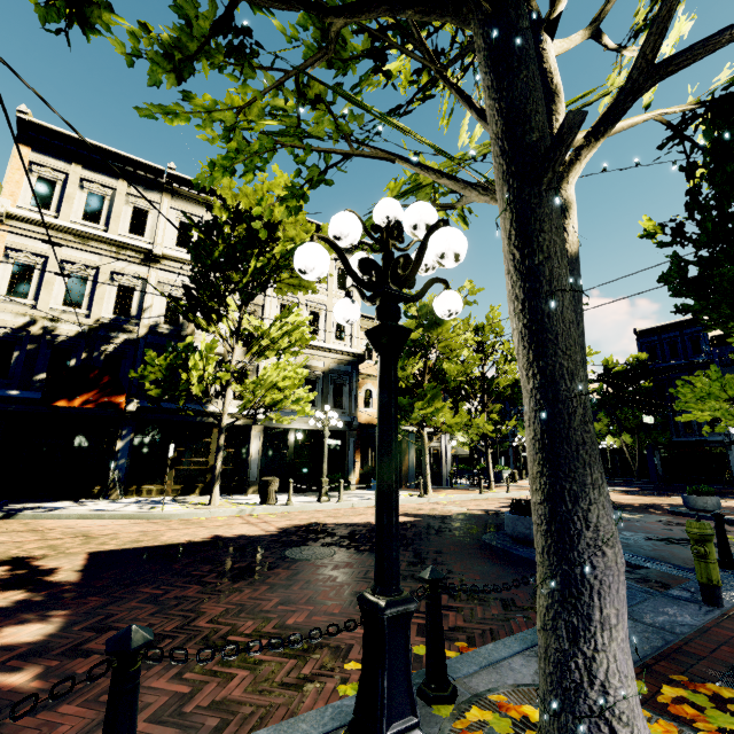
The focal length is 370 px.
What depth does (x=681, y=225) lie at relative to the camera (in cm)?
1009

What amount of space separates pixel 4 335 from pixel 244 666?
1575cm

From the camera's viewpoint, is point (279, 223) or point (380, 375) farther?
point (279, 223)

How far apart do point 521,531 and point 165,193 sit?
19.2m

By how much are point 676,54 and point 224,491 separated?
17.5m

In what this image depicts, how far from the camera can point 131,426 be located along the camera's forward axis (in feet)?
47.4

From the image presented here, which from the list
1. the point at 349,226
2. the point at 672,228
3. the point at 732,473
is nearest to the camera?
the point at 349,226

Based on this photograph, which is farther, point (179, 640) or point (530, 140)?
point (179, 640)

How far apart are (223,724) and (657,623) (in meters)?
4.38

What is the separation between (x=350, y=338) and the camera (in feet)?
67.8

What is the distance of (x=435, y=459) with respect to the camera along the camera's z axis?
4891cm

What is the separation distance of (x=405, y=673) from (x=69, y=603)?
15.6 feet

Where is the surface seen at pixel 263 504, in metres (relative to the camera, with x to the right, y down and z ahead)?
(-3.57, 4.71, 12.61)

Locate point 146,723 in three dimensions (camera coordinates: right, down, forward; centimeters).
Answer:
(-155, 249, 257)

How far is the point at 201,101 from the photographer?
3.96 m

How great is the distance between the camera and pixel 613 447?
3647 centimetres

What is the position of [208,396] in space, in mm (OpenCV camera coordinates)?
(-7074, 1302, 16344)

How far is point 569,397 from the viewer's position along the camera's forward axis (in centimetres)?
206

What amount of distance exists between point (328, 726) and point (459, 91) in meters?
4.60

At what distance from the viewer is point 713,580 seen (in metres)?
4.48

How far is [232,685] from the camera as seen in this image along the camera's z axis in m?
3.00

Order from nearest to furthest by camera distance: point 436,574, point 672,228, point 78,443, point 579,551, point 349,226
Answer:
point 579,551 → point 349,226 → point 436,574 → point 672,228 → point 78,443

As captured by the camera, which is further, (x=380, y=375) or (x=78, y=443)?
(x=78, y=443)
